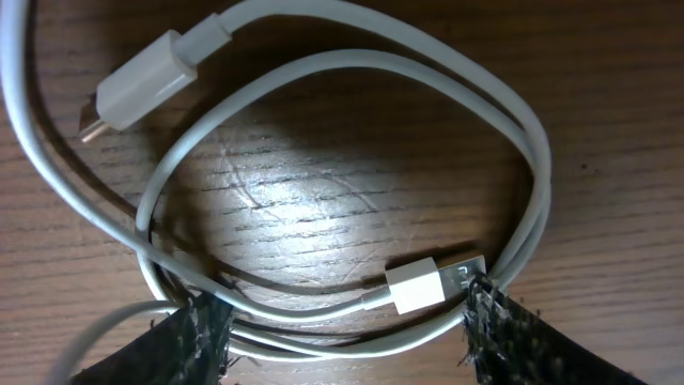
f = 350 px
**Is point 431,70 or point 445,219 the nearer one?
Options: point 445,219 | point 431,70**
point 431,70

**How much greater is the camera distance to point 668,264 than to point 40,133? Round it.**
3 cm.

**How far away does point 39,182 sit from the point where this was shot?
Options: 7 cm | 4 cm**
7 cm

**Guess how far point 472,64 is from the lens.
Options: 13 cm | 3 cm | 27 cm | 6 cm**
6 cm

